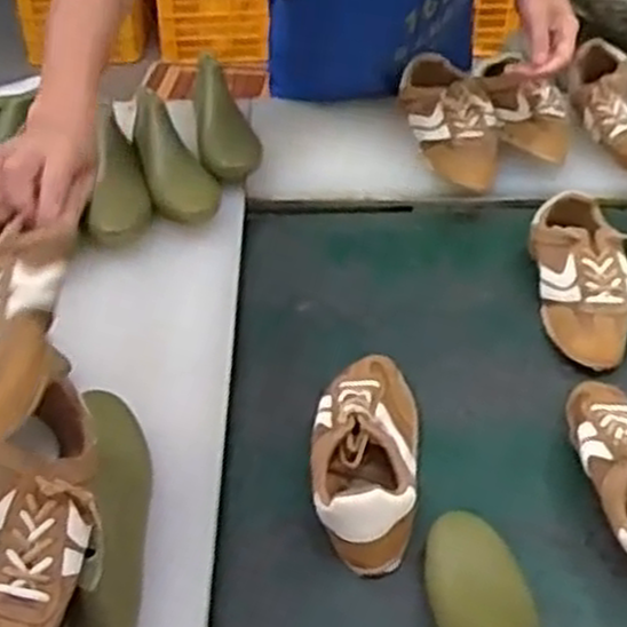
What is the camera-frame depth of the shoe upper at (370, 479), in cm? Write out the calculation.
Opposite edges: (367, 355), (360, 576)
Physical span across the view ≈ 21.2 cm
Span in pixels = √((367 − 360)² + (576 − 355)²) = 221 px
Focal length ≈ 900 px
Depth = focal length × physical span / span in pixels = 900 × 21.2 / 221 = 86.3 cm
